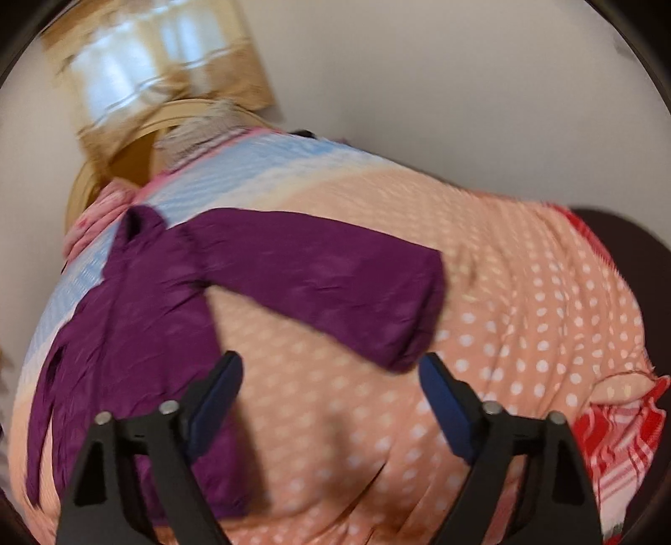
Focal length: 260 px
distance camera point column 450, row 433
That's 0.07 m.
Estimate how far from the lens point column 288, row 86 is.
About 1.43 m.
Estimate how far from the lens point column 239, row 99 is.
Maybe 1.37 m.
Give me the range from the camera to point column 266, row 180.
That's 0.47 m.
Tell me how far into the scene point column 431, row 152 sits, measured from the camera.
I'd say 1.16 m.
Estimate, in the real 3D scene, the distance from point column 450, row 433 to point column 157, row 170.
About 1.99 m, straight-line.
